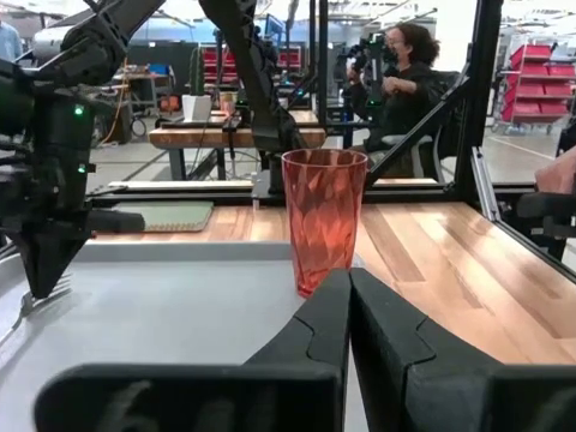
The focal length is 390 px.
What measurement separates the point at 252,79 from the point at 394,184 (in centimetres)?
35.4

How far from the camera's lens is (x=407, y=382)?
0.192ft

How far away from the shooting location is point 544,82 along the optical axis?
4377 millimetres

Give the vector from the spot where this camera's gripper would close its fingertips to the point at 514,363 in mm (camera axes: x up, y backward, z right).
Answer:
(-112, -223, 185)

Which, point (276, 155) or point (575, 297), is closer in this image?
point (575, 297)

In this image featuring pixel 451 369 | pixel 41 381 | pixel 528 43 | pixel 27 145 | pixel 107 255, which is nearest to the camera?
pixel 451 369

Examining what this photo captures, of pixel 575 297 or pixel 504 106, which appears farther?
pixel 504 106

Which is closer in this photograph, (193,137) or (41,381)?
(41,381)

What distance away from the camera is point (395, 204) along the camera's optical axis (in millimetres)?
744

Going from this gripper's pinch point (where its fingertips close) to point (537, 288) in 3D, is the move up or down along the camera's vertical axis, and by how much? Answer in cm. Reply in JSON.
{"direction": "down", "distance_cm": 6.8}

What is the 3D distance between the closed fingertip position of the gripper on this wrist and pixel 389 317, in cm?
3.5

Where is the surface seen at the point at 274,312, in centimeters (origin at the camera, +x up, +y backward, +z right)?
(-10.5, -42.3, -1.4)

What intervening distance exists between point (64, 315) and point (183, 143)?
4.078 feet

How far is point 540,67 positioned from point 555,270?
498.5cm

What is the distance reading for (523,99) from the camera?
14.655ft

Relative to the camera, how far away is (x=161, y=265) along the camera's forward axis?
534 millimetres

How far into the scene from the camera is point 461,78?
2.211 feet

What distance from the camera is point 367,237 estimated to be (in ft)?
1.98

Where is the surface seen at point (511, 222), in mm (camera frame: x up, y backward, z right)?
(-12, -689, 415)

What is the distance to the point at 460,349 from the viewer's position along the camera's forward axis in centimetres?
6.1

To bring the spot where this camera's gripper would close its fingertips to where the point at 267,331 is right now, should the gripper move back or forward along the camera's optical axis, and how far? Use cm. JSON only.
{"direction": "forward", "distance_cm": 28.3}

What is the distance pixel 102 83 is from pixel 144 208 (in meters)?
0.35

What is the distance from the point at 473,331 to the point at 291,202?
22.9 centimetres

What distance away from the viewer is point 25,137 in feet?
1.27

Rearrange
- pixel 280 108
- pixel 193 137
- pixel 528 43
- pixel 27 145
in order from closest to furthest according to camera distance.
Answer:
pixel 27 145
pixel 280 108
pixel 193 137
pixel 528 43

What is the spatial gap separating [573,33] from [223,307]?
542.8 centimetres

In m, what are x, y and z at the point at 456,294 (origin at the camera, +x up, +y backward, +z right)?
(-0.092, -0.441, 0.198)
